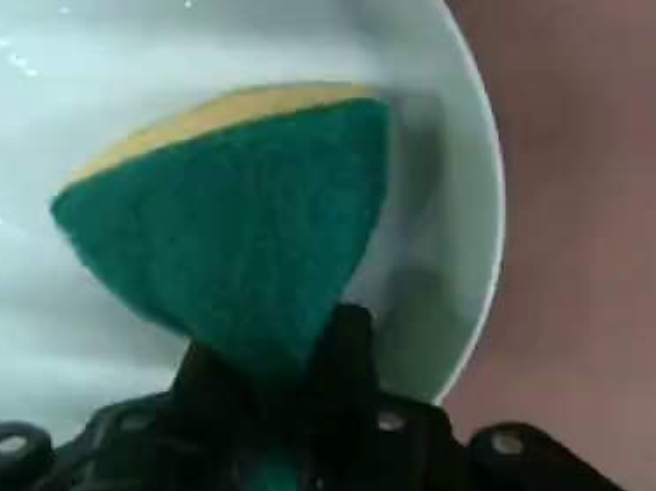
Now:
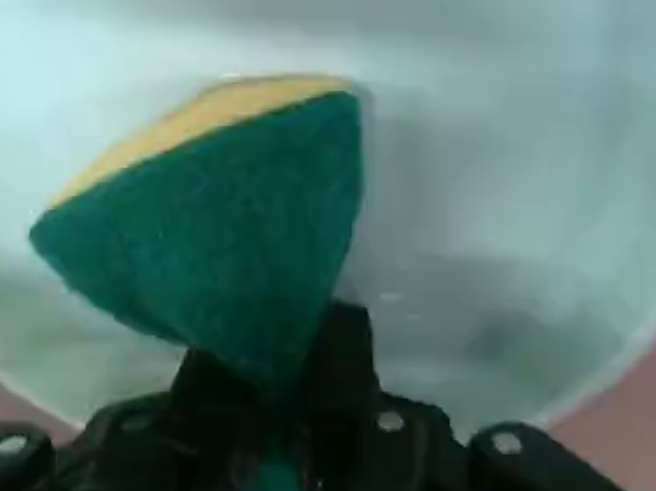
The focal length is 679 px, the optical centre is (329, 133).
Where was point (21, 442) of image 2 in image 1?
on the gripper
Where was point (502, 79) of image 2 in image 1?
hidden
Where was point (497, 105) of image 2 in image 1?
hidden
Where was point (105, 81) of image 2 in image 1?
out of view
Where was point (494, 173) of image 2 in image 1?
hidden
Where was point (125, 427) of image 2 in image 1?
on the gripper
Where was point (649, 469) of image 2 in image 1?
out of view
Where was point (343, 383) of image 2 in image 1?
on the gripper
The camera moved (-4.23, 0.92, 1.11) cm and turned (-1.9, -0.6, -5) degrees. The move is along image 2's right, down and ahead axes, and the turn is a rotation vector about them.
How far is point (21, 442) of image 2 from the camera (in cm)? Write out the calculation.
In image 1: it moves with the camera, so can't triangulate
Depth: about 9.6 cm
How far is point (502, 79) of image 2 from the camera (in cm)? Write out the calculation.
In image 1: hidden, so can't triangulate
Depth: about 14.1 cm
